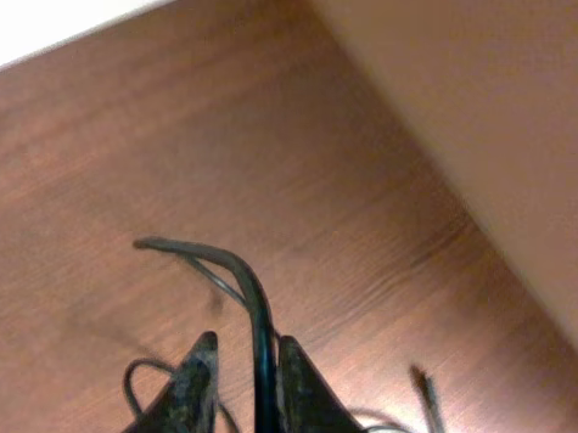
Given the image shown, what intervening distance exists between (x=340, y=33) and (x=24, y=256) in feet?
1.387

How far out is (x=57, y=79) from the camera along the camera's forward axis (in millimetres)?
391

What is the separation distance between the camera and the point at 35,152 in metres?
0.367

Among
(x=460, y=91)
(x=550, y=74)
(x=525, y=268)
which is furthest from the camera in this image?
(x=525, y=268)

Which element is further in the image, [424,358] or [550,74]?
[424,358]

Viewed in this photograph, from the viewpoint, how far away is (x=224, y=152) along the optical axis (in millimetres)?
410

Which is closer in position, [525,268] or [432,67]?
[432,67]

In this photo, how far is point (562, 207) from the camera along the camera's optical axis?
1.239 feet

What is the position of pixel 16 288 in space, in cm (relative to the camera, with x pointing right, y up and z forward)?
(-24.5, -6.5, 33.2)

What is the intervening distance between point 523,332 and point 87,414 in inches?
16.93

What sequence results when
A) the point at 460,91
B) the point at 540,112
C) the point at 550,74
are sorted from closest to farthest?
the point at 550,74
the point at 540,112
the point at 460,91

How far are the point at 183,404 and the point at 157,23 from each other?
46.7 cm

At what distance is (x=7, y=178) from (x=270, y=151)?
262mm

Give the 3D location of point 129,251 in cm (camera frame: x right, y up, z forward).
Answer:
(-15.2, -3.3, 36.3)

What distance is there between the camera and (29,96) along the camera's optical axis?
380mm

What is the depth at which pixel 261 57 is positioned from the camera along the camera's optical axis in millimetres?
451

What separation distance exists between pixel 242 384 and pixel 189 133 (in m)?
0.254

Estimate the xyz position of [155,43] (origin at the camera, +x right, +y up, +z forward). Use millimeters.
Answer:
(-150, 194, 427)

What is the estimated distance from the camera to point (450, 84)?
40.2cm

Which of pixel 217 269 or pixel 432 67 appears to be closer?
pixel 217 269

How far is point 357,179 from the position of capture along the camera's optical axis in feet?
1.428

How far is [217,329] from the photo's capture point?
36.3 cm

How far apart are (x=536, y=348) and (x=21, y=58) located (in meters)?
0.615
